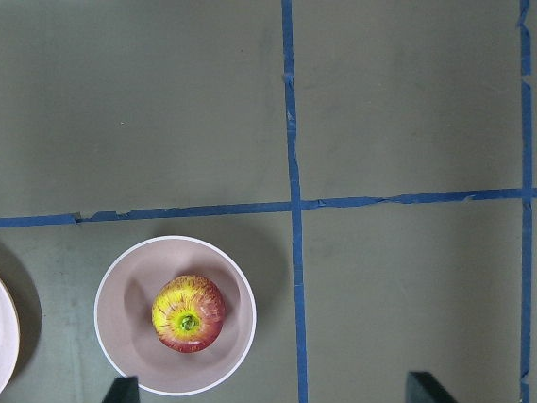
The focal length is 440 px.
If you kept only the pixel columns with index below width / 2, would the bowl at (133,280) still be visible? Answer in JSON.
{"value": "yes"}

Centered and lined up on top of the apple, would the bowl at (133,280) extend past both ends of it? Answer in JSON.
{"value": "yes"}

If a sorter got both items wrong, which would it have put in the 'small' bin: the bowl at (133,280) or the apple? Answer in JSON.
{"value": "the bowl"}

